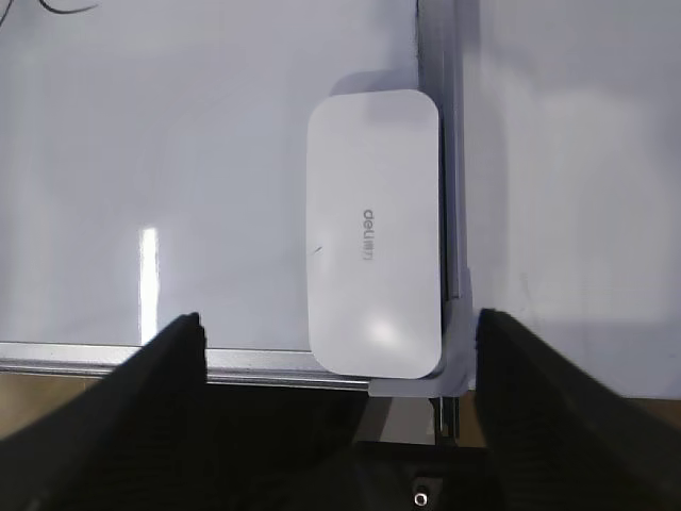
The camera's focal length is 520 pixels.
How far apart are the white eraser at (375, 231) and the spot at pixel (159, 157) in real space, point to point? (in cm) roughly 14.5 cm
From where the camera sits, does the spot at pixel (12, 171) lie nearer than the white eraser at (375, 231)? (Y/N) N
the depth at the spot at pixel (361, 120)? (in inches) roughly 9.9 in
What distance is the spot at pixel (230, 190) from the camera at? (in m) roughly 0.297 m
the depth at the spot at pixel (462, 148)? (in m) roughly 0.274 m
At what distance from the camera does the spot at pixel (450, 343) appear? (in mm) roughly 256 mm
